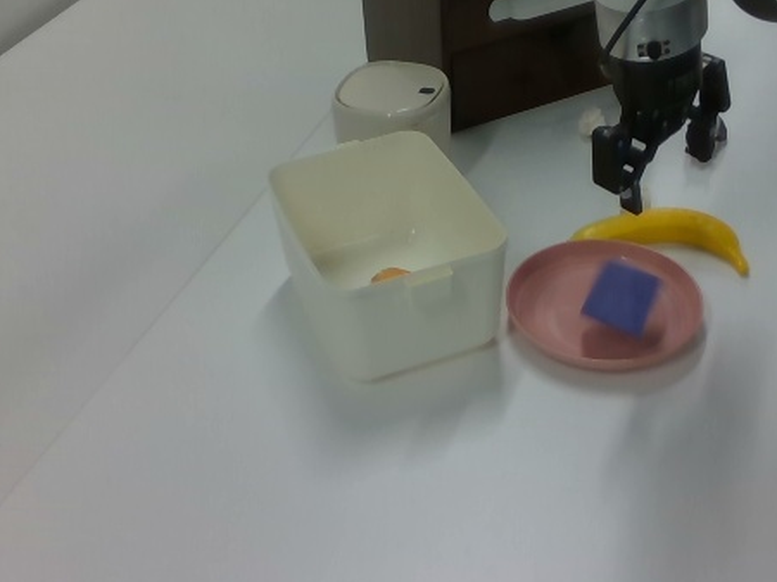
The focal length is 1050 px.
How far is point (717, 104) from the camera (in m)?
0.953
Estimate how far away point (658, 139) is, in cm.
91.0
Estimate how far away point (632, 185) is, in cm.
92.7
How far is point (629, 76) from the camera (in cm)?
86.6
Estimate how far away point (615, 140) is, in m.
0.884
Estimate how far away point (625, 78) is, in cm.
87.0
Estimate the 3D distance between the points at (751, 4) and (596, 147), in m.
0.209
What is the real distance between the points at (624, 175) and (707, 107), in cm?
11.1
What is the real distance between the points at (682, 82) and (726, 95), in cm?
11.0
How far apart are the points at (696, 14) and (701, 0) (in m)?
0.011
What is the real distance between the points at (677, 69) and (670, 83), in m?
0.013
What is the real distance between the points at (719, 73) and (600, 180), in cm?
14.2
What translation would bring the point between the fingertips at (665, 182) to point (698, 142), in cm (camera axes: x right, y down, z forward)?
3.0, -3.7, -0.1
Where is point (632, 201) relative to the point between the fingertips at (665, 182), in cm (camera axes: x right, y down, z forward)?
-3.7, 1.9, -3.1
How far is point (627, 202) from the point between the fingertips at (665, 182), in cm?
5.9
